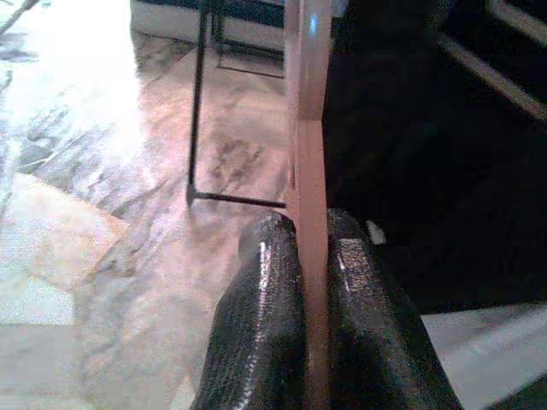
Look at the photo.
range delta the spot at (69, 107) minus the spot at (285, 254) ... 0.98 meters
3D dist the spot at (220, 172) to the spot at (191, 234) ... 0.22 meters
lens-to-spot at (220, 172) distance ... 1.02 meters
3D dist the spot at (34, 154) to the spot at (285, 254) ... 1.08 meters
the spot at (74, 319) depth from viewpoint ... 0.71 meters
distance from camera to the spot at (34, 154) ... 0.92 meters
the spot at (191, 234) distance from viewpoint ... 0.88 meters
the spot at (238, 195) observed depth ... 0.99 meters
